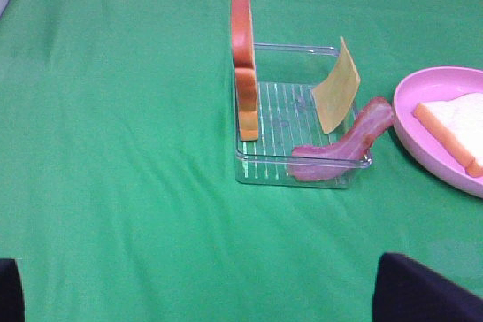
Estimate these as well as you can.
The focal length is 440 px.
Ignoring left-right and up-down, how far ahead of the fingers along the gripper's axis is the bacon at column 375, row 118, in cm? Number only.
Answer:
31.7
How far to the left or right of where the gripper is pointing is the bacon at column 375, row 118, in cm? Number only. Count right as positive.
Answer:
+17.8
